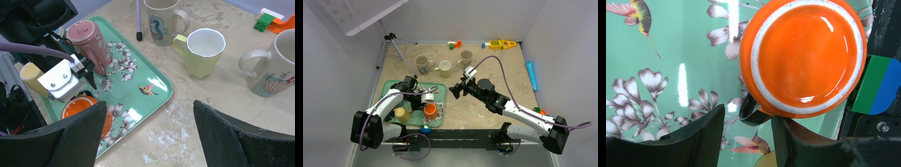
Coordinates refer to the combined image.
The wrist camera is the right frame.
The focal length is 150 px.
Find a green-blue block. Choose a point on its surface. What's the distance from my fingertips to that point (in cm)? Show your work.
Where the fingertips would meet: pixel (747, 109), depth ≈ 14.8 cm
Green-blue block: pixel (877, 85), depth ≈ 15.7 cm
Forward = object depth - fingertip depth = 15.7 - 14.8 = 0.9 cm
Right of the fingertips ≈ 13.7 cm
Down from the fingertips ≈ -2.4 cm
Distance = √(forward² + right² + down²) = √(0.9² + 13.7² + (-2.4)²) = 13.9 cm
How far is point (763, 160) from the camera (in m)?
0.205
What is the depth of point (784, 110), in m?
0.098
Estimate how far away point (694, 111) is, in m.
0.184
